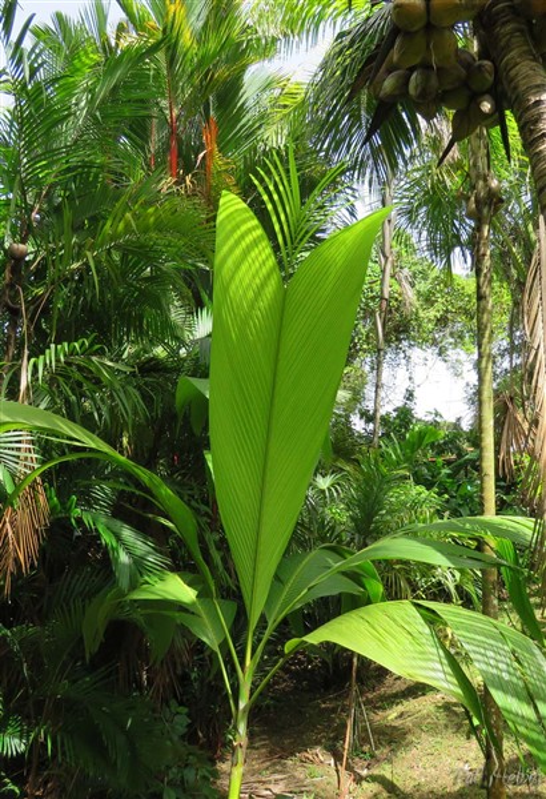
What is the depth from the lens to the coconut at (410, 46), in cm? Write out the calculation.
Opposite edges: (409, 32), (409, 67)
Real size parallel to the image plane ≈ 10.8 cm
Size in pixels = 67 - 32 = 35 px
Focal length ≈ 720 px
Depth = focal length × real size / size in pixels = 720 × 10.8 / 35 = 222.2 cm
